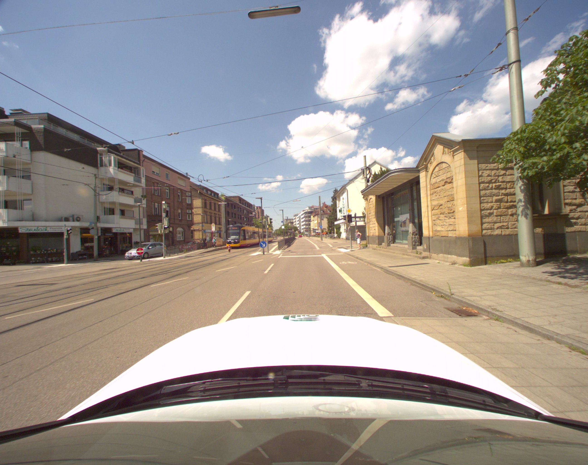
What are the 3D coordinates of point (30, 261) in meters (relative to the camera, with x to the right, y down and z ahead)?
(-24.30, 2.74, 20.01)

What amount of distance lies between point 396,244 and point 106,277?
53.1 feet

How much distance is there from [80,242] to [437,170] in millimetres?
31962

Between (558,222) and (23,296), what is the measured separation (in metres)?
18.4

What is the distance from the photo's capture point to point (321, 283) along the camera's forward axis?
22.9 ft

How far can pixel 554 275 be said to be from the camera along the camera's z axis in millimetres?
5875

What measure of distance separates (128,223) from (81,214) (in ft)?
15.0

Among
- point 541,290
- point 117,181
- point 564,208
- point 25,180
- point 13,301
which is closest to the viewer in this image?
point 541,290

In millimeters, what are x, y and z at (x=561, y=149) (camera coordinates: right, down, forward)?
(5548, -1696, 4641)

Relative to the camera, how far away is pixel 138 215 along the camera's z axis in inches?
1242

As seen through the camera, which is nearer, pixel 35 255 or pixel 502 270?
pixel 502 270

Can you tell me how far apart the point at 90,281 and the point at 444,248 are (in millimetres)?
15105

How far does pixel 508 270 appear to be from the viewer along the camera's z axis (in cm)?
688

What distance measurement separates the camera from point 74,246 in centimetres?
2240

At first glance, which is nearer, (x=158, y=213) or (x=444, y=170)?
(x=444, y=170)

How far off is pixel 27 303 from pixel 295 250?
16.8 meters

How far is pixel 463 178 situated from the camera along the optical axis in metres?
7.96

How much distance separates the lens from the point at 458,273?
7.19m

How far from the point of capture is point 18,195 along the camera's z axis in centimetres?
1999

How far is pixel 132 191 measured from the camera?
30.6 meters

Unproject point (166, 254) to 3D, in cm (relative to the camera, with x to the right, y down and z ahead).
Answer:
(-1321, 231, 2203)

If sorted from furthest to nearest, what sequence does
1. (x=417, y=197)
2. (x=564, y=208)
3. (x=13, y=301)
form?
(x=417, y=197) > (x=564, y=208) > (x=13, y=301)
